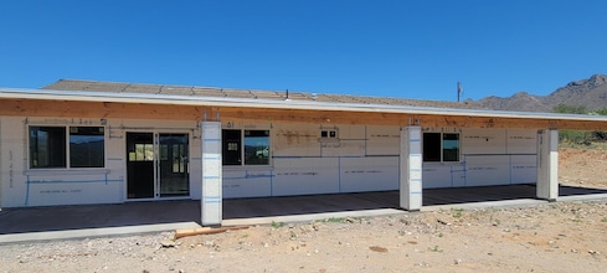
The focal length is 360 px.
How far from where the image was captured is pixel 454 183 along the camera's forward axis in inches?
506

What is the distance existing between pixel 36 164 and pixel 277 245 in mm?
6563

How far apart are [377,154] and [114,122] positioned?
25.5 ft

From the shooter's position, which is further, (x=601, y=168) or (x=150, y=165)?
(x=601, y=168)

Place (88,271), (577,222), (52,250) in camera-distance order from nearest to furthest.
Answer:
(88,271) → (52,250) → (577,222)

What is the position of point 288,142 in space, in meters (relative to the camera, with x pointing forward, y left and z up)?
(10.58, 0.45, -0.17)

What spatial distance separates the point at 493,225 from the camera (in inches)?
302

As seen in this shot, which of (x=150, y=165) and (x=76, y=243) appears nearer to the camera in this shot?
(x=76, y=243)

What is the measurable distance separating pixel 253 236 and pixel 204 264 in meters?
1.47

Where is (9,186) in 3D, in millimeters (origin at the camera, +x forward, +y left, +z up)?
(8236, 6990, -1194)

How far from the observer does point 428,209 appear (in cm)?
888

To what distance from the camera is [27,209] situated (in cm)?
830

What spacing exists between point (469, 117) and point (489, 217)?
2.39 metres

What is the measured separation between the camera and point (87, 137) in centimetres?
881

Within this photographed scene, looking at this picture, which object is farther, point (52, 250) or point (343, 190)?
point (343, 190)

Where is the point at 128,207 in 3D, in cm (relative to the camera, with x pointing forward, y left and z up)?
(854, 426, -174)

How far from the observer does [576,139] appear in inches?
1148

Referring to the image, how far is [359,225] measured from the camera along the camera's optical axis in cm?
741

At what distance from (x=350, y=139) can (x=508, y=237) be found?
17.7 ft

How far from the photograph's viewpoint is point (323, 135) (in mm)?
10968

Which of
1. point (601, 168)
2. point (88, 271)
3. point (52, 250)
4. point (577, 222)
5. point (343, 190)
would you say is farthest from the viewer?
point (601, 168)

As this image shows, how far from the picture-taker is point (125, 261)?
16.8 ft

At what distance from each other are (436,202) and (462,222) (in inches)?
78.2
